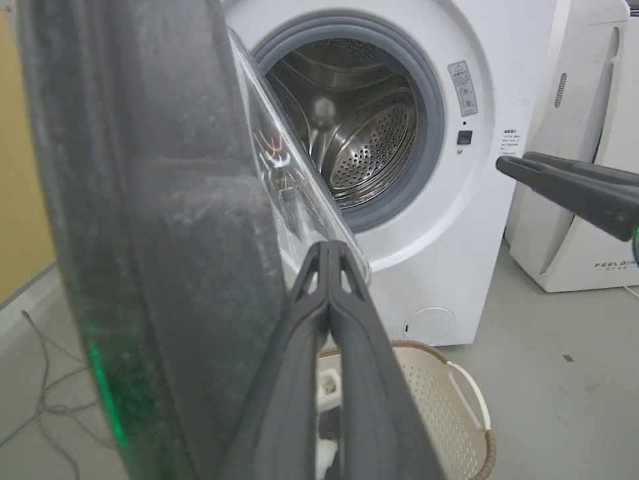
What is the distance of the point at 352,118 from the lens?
526 mm

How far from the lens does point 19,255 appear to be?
88.3 centimetres

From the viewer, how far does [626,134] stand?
2.030 ft

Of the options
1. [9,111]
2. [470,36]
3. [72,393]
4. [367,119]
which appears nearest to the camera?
[470,36]

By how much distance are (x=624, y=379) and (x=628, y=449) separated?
0.547ft

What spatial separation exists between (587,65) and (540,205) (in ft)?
1.18

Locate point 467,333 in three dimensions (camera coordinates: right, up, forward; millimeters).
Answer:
(326, -208, 707)

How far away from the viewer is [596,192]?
0.639 feet

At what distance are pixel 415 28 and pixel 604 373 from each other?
76.7 centimetres

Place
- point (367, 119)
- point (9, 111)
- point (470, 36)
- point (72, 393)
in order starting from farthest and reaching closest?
point (9, 111) → point (72, 393) → point (367, 119) → point (470, 36)

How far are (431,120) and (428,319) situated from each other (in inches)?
15.88

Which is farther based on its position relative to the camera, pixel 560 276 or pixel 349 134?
pixel 560 276

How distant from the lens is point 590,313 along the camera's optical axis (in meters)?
0.78

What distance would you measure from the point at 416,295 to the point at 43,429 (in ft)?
2.43

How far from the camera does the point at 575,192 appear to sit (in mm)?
207

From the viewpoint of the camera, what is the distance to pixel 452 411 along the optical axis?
0.48 metres

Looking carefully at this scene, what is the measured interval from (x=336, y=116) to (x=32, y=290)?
3.286ft

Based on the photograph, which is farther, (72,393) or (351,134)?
(72,393)

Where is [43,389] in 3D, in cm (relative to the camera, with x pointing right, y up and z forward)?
(-56.9, -30.7, 67.3)

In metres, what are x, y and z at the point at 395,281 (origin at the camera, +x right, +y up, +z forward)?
(0.145, -0.081, 0.625)

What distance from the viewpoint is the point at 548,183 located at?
0.727 feet

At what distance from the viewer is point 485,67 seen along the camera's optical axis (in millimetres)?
443

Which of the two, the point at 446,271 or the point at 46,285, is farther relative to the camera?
the point at 46,285
